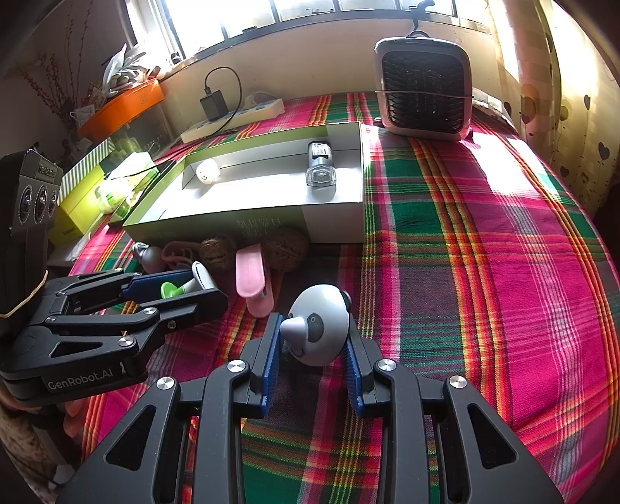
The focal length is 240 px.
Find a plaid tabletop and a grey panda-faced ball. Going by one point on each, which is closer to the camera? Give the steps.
Plaid tabletop: pixel (484, 240), depth ~ 14.1 cm
Grey panda-faced ball: pixel (320, 330), depth ~ 9.9 cm
Comparison: 9.9 < 14.1
Closer to the camera: grey panda-faced ball
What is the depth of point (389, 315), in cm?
12.7
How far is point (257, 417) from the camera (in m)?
0.067
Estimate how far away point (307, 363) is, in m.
0.105
